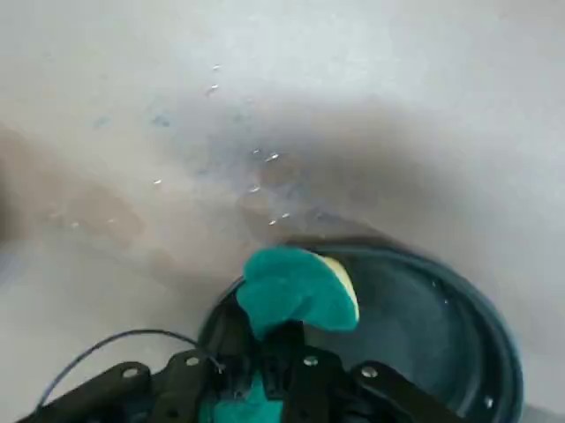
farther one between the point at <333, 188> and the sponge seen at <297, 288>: the point at <333, 188>
